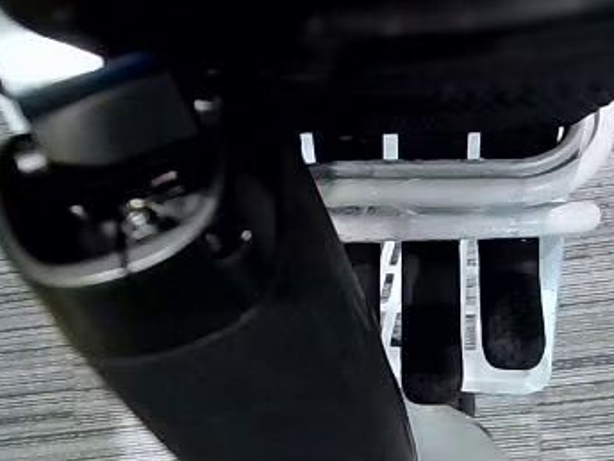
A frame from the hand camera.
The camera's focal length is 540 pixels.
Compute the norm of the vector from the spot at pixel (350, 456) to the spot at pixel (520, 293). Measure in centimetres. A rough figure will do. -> It's about 7 centimetres.
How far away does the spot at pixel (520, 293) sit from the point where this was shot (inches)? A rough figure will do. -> 5 inches, roughly.
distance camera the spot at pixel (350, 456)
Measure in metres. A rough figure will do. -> Around 0.08 metres.
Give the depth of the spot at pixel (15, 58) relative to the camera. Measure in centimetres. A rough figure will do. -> Looks like 6 centimetres.
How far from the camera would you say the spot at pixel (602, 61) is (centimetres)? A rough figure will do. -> Around 5 centimetres.
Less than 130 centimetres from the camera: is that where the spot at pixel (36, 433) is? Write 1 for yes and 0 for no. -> 1
